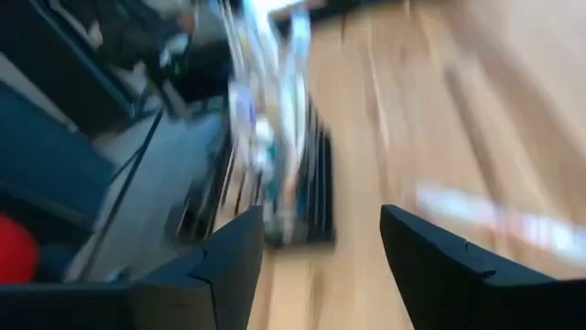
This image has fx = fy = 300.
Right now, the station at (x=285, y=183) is 13.4cm from the gripper tips.
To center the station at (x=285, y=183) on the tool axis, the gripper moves 2.2cm left and 4.4cm down.
